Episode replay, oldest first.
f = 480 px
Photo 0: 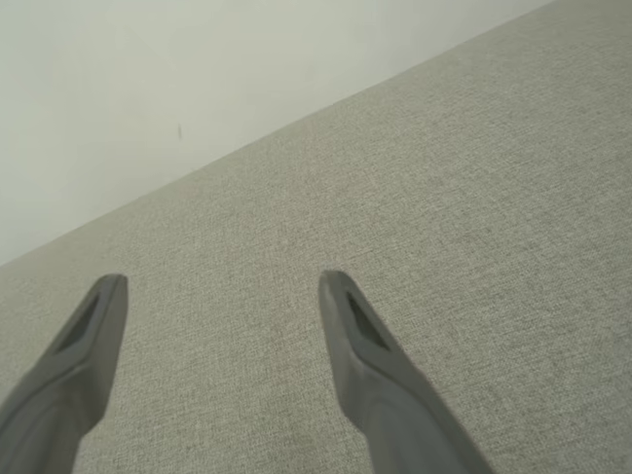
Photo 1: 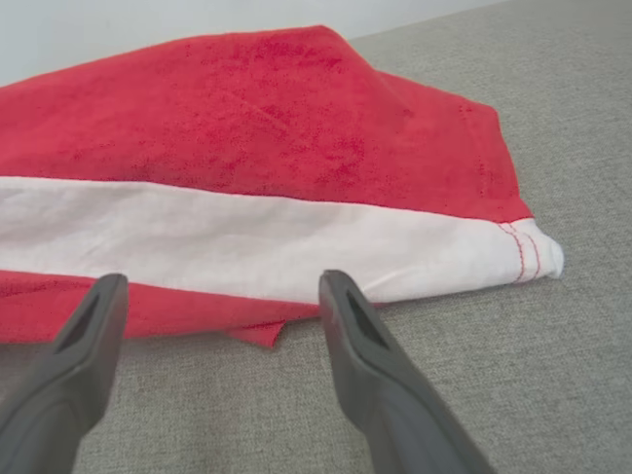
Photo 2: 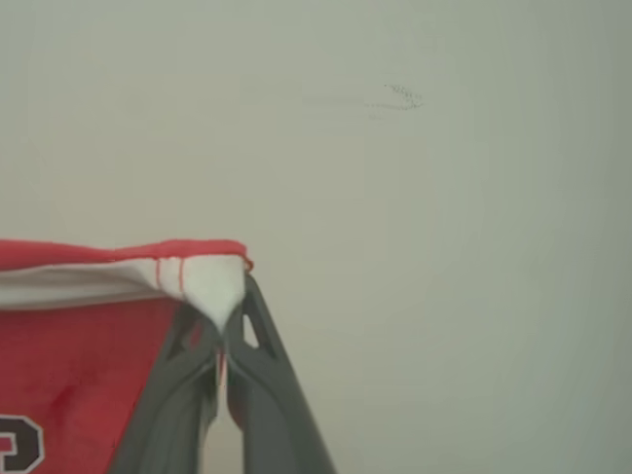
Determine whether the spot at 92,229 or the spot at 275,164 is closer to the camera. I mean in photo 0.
the spot at 275,164
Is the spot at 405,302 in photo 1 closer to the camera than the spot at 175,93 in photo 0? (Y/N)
Y
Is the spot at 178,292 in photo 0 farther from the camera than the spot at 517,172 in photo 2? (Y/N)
N
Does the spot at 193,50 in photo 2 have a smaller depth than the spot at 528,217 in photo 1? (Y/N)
N
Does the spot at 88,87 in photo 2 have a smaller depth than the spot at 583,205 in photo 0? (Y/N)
N
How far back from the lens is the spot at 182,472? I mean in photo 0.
0.194 m
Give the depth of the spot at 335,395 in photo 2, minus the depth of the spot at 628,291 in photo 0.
0.155 m
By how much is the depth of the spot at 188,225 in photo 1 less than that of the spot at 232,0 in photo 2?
0.208 m
